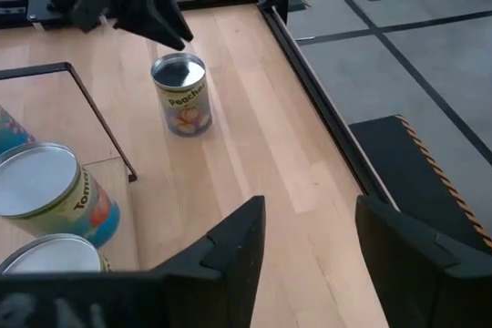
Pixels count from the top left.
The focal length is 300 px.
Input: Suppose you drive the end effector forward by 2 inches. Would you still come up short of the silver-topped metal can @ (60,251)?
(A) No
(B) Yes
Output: B
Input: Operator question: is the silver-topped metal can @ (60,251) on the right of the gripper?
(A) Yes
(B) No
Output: B
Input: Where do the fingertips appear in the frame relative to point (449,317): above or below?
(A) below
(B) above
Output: B
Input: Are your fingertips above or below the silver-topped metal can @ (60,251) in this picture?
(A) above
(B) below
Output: A
